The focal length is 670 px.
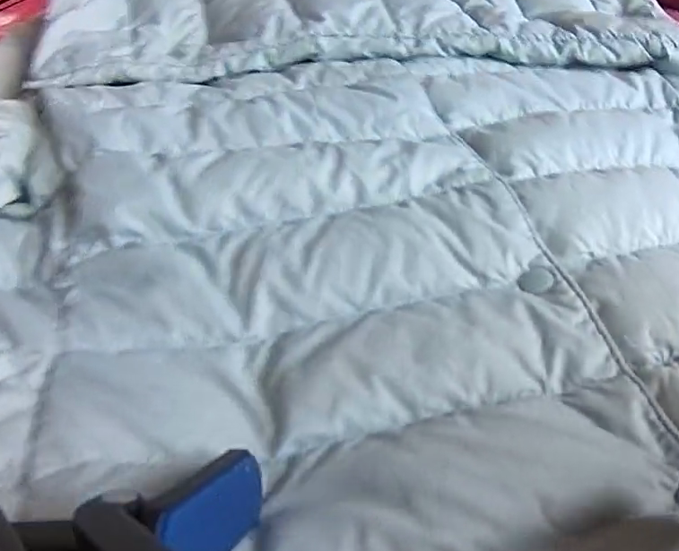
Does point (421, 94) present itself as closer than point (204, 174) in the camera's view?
No

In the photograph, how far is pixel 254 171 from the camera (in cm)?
23.8

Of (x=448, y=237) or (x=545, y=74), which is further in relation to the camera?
(x=545, y=74)

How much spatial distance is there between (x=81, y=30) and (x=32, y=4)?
296 millimetres

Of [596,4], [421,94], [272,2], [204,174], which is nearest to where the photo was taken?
[204,174]

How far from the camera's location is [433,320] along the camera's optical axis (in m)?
0.18

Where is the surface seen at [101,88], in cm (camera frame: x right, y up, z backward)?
(-11.2, 8.5, -28.6)

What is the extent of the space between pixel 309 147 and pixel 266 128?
0.077ft

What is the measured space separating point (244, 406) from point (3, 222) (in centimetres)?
14.7

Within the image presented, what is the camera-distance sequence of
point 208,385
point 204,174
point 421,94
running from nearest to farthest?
point 208,385
point 204,174
point 421,94

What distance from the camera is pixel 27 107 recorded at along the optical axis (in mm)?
280

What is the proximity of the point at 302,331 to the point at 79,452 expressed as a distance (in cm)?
6.9

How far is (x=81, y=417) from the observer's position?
161 millimetres

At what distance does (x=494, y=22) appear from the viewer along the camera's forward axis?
0.33 m

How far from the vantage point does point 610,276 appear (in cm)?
19.7

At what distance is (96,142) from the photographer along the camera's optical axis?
0.810 feet

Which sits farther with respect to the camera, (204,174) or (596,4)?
(596,4)

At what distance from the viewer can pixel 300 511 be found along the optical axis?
13.8 cm

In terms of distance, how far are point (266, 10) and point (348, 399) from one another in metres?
0.23

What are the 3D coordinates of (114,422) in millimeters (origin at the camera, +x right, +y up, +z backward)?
(-58, -36, -159)

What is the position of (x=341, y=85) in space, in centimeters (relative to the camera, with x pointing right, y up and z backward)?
(-0.1, 8.3, -28.8)

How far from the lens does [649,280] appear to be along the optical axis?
0.20 meters

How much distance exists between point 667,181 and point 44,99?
0.27m
